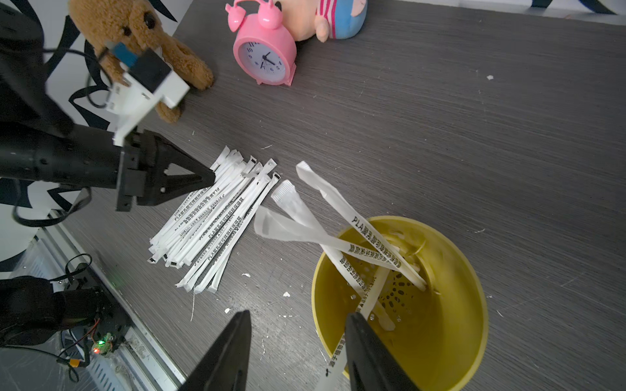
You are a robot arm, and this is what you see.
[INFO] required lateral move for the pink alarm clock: left
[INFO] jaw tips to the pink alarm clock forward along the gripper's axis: 36.0 cm
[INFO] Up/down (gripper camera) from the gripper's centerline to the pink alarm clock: up
